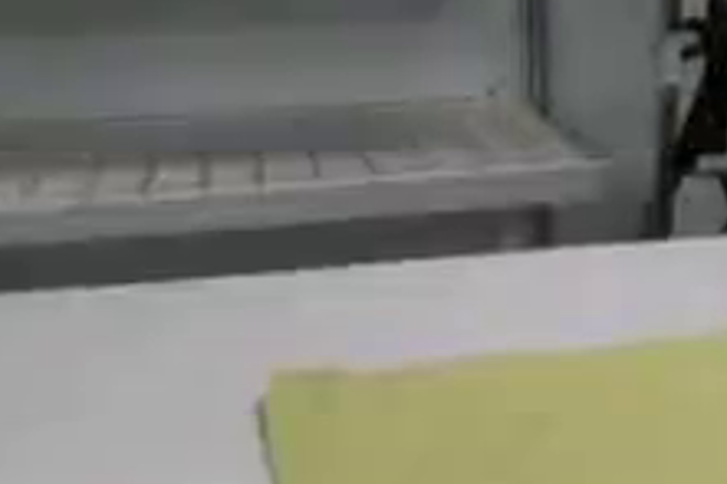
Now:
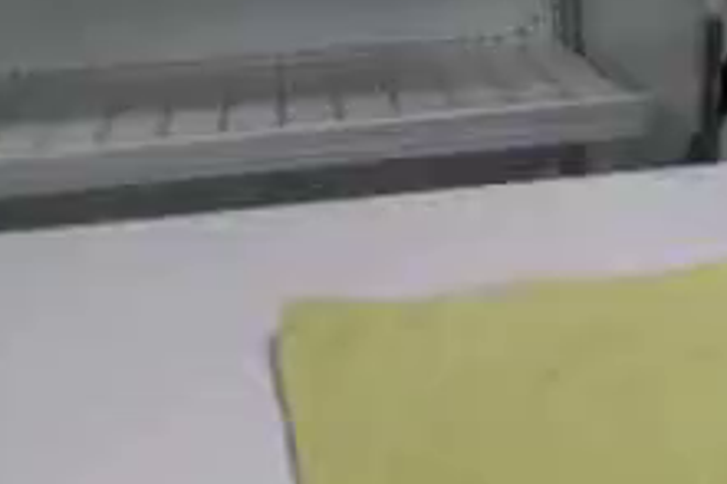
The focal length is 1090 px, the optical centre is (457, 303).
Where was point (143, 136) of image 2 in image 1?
[128, 191]
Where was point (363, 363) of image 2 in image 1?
[340, 427]
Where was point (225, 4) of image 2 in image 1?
[206, 62]
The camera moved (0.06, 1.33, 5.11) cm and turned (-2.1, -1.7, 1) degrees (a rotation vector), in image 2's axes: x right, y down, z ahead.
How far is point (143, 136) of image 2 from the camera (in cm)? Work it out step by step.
Match in image 1: (128, 191)
Lens distortion: small
With the camera's turn undone = (128, 191) rotated by (2.1, 1.7, -1) degrees = (159, 157)
Shift in y = 157 − 136 = 21 px
Pixels from centre = 157 − 303 = -146 px
Depth = (focal length × move down − pixels from centre × move ahead) ÷ shift = (1090 × 1.33 − (-146) × 5.11) ÷ 21 = (1449.7 − (-746.06)) ÷ 21 = 2195.76 ÷ 21 = 104.6 cm
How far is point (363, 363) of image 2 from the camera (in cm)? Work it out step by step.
Match in image 1: (340, 427)
Lens distortion: small
With the camera's turn undone = (340, 427) rotated by (2.1, 1.7, -1) degrees = (375, 388)
Shift in y = 388 − 363 = 25 px
Pixels from centre = 388 − 303 = 85 px
Depth = (focal length × move down − pixels from centre × move ahead) ÷ shift = (1090 × 1.33 − 85 × 5.11) ÷ 25 = (1449.7 − 434.35) ÷ 25 = 1015.35 ÷ 25 = 40.6 cm
